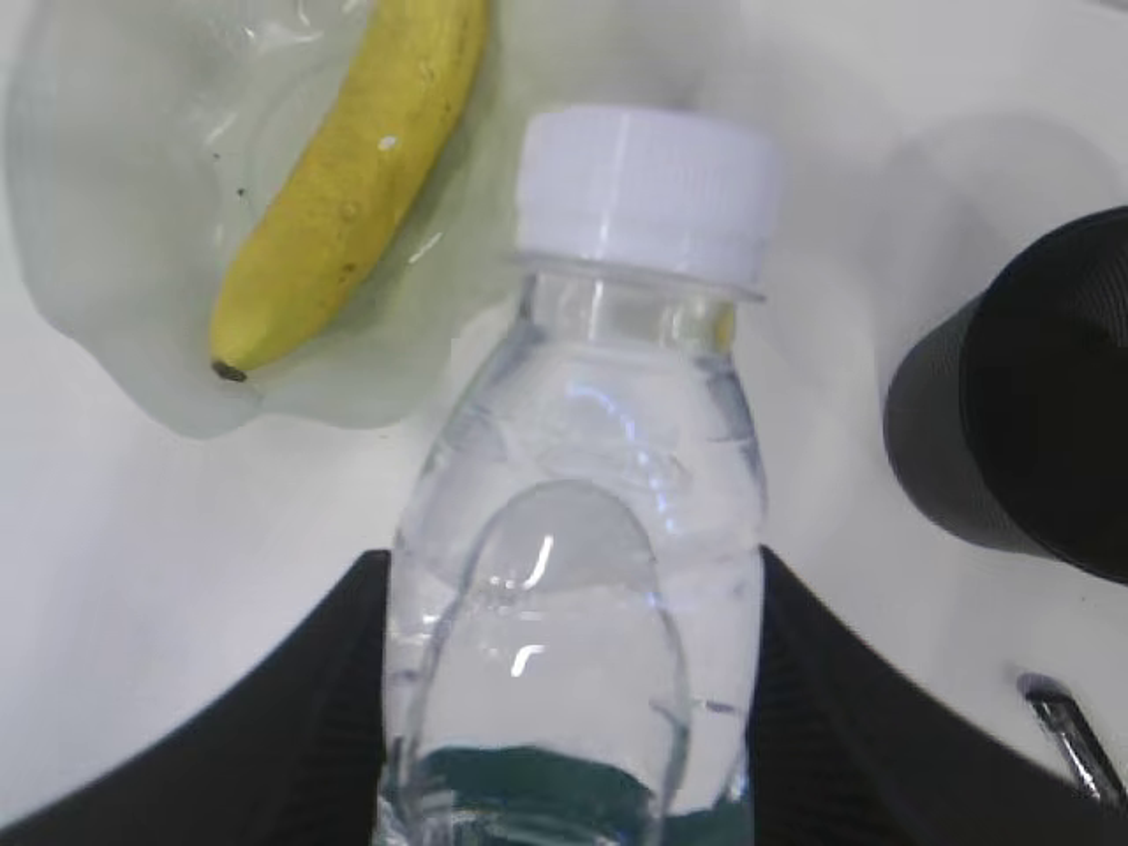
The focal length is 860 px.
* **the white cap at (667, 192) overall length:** 3 centimeters
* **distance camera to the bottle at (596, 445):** 10 centimeters
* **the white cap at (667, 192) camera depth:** 10 centimeters
